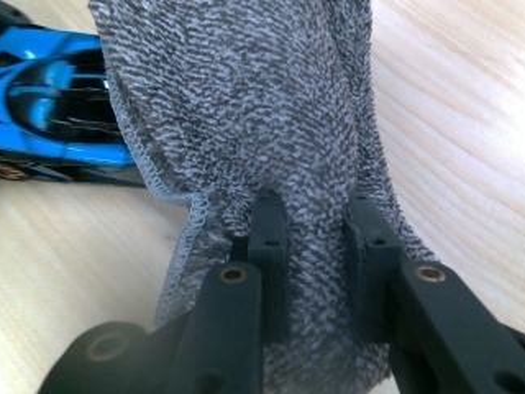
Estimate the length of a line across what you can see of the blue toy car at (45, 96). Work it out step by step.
True span ≈ 6.4 cm
Endpoints: (42, 176), (48, 30)
Span in pixels = √((48 − 42)² + (176 − 30)²) = 146 px
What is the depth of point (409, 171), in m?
0.17
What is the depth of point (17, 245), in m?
0.15
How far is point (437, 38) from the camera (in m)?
0.20
